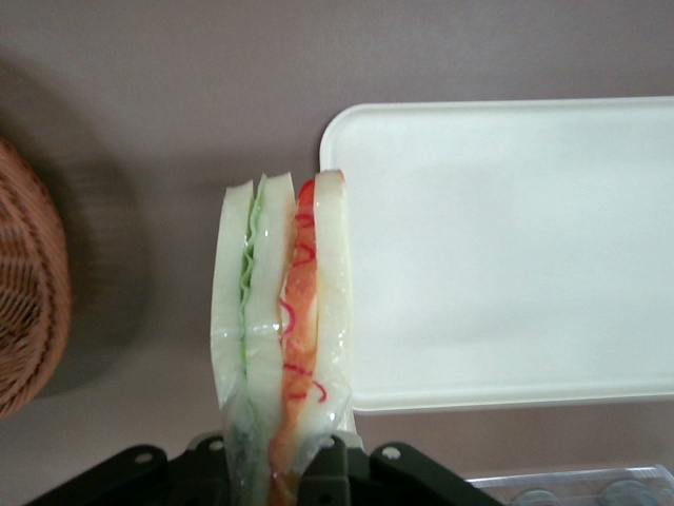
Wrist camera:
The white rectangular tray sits 33.6 centimetres from the camera.
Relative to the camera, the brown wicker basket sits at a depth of 31.3 centimetres.
